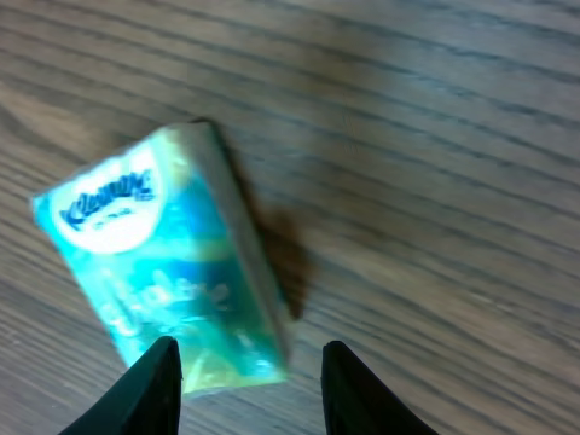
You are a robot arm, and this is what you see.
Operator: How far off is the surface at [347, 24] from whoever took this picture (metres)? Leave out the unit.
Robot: 0.109
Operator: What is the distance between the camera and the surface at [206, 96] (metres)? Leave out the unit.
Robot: 0.118
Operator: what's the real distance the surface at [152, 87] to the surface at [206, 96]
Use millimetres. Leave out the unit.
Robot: 17
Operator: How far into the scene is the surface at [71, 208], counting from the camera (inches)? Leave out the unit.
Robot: 4.0
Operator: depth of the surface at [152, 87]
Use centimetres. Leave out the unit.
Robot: 11.9
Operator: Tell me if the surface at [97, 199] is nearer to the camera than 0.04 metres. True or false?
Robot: False
